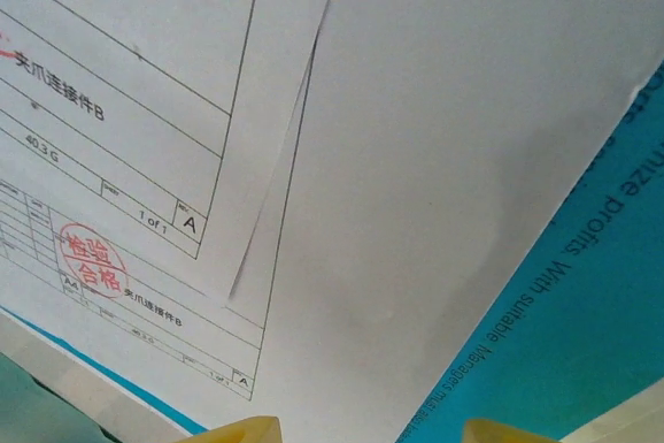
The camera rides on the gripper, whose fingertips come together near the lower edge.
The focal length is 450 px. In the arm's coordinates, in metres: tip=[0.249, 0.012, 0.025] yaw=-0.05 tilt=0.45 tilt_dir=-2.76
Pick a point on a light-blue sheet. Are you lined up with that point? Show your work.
Light-blue sheet: at (597, 312)
Spot straight below the gripper: (414, 352)
Error right in the image ≈ 0.035 m
Error up in the image ≈ 0.025 m
Image right, in the arm's axes = (cos(yaw), sin(yaw)) = (cos(-0.05), sin(-0.05)) = (0.999, -0.050)
Image up, in the arm's axes = (-sin(yaw), cos(yaw)) = (0.050, 0.999)
Move = error right × image right + error up × image up = 0.035 × (0.999, -0.050) + 0.025 × (0.050, 0.999) = (0.036, 0.023) m
Target = tip + move = (0.249, 0.012) + (0.036, 0.023) = (0.285, 0.035) m
Distance to move = √(0.036² + 0.023²) = 0.043 m
Lined up (within 0.02 m)? 0.043 ≥ 0.02, so no
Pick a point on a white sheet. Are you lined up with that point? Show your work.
White sheet: at (437, 230)
Spot straight below the gripper: (414, 352)
Error right in the image ≈ 0.001 m
Error up in the image ≈ 0.035 m
Image right, in the arm's axes = (cos(yaw), sin(yaw)) = (cos(-0.05), sin(-0.05)) = (0.999, -0.050)
Image up, in the arm's axes = (-sin(yaw), cos(yaw)) = (0.050, 0.999)
Move = error right × image right + error up × image up = 0.001 × (0.999, -0.050) + 0.035 × (0.050, 0.999) = (0.003, 0.035) m
Target = tip + move = (0.249, 0.012) + (0.003, 0.035) = (0.252, 0.047) m
Distance to move = √(0.003² + 0.035²) = 0.035 m
Lined up (within 0.02 m)? 0.035 ≥ 0.02, so no
